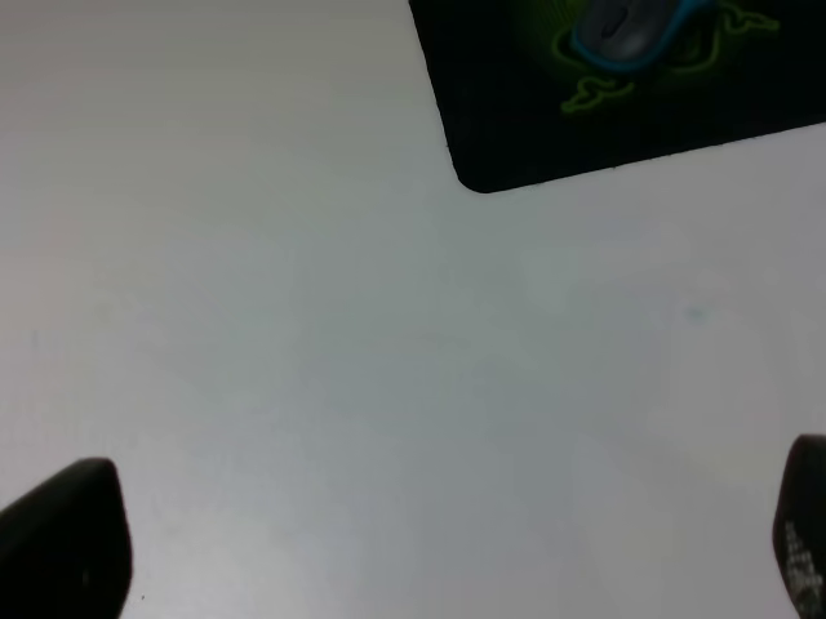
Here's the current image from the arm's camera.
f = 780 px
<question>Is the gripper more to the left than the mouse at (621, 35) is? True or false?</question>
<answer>true</answer>
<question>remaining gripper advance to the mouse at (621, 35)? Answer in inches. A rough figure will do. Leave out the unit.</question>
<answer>16</answer>
